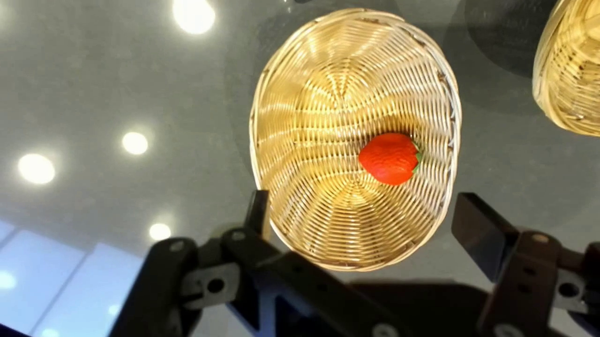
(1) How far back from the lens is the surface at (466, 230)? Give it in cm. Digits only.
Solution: 15.0
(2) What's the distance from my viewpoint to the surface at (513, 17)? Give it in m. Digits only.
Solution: 0.273
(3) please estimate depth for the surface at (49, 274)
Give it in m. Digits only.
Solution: 0.400
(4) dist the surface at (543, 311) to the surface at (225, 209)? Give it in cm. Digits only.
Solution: 31.1
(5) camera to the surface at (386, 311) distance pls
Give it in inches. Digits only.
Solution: 3.0
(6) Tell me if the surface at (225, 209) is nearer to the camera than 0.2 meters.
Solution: No
